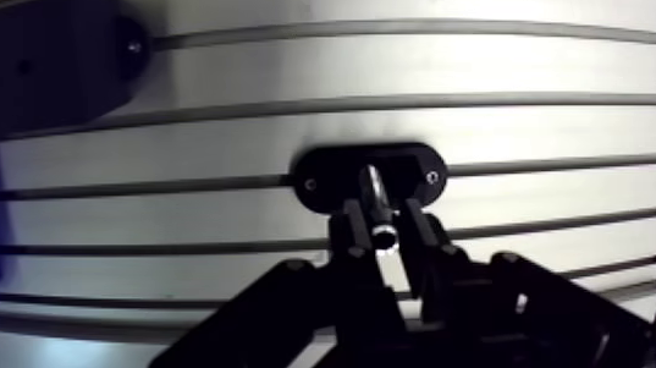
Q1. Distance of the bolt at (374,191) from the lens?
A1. About 19.3cm.

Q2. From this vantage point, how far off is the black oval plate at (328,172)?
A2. About 30.5cm.

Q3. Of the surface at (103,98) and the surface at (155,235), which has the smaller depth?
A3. The surface at (103,98).

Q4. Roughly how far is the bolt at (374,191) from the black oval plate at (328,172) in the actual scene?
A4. About 11.4cm.

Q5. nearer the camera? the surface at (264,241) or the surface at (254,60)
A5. The surface at (254,60).

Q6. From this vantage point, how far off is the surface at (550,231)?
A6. About 34.4cm.

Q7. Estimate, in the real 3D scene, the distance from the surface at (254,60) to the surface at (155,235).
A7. About 14.8cm.

